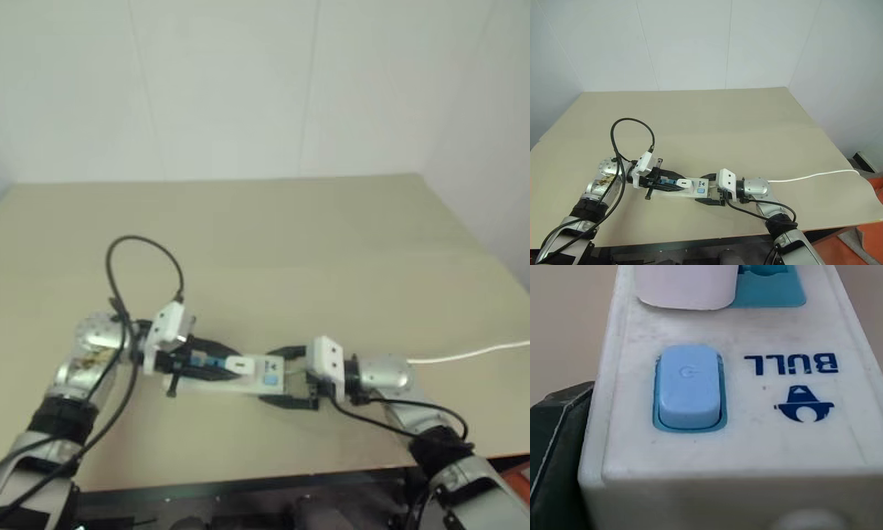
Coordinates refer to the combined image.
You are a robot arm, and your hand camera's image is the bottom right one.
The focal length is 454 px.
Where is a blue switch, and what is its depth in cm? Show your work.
Location: (686, 387)
Edge pixels: (654, 386), (721, 389)
Size in the image = √((721 - 654)² + (389 - 386)²) = 67 px
True size ≈ 1.1 cm
Depth = focal length · true size / size in the image = 454 · 1.1 / 67 = 7.5 cm
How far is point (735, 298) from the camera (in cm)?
9.8
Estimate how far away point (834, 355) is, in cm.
8.7
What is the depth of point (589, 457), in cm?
7.1
